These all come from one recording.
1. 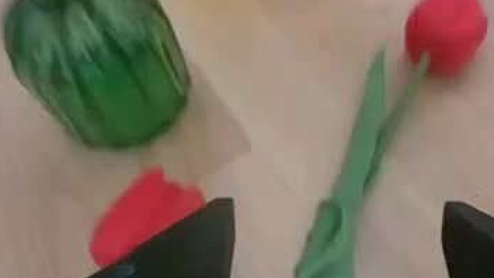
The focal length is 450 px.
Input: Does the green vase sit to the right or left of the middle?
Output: Left
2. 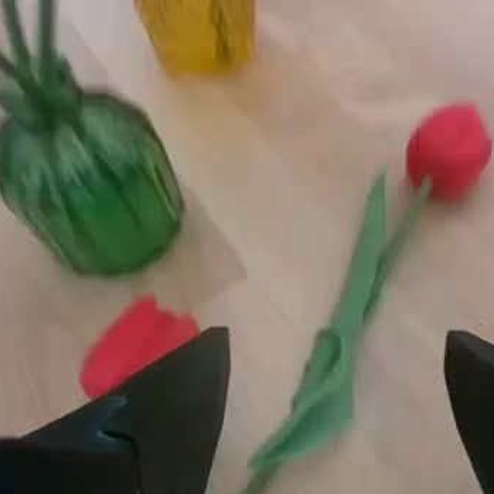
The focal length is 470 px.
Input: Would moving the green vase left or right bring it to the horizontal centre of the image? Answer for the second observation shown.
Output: Right
